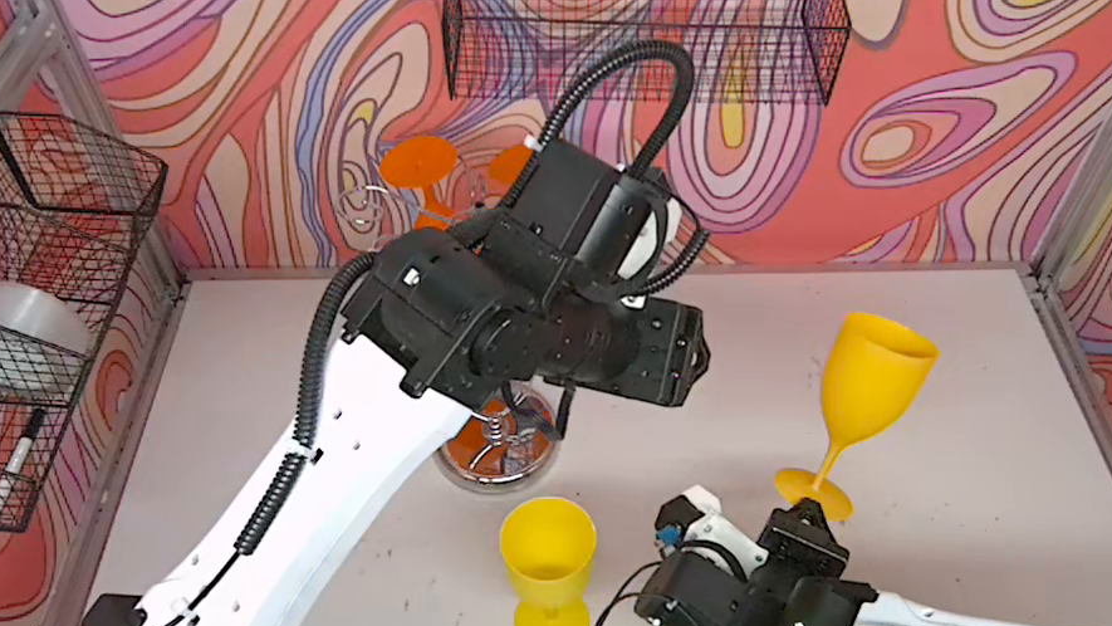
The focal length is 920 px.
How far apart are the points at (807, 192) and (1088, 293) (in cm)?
39.7
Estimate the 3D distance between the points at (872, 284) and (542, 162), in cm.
87.6
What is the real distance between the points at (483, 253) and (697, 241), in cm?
13.8
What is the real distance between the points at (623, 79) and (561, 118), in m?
0.64
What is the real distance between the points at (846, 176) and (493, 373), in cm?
87.0
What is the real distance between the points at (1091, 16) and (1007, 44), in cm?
8.7
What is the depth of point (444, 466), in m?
1.03
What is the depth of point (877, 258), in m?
1.29
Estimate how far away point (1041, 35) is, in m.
1.04
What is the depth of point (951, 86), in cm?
107.5
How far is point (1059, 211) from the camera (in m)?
1.23
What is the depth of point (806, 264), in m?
1.29
